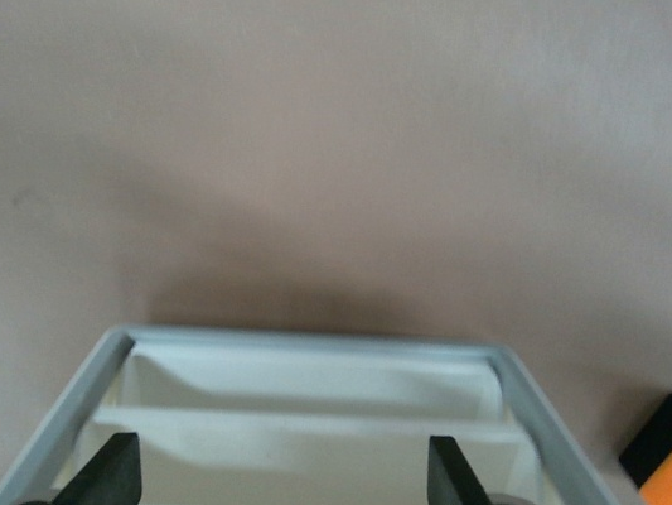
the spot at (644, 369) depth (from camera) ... 14.4 in.
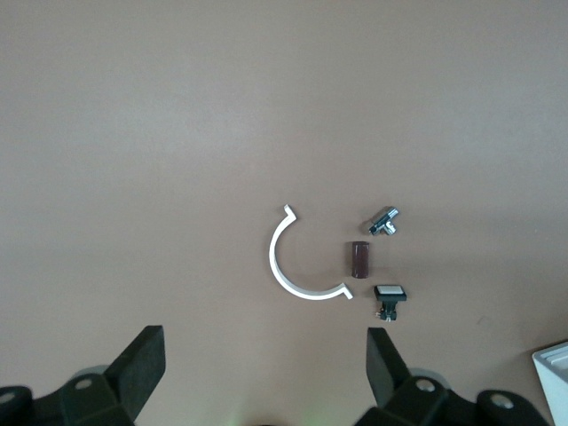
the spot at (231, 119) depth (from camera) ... 23.2 in.
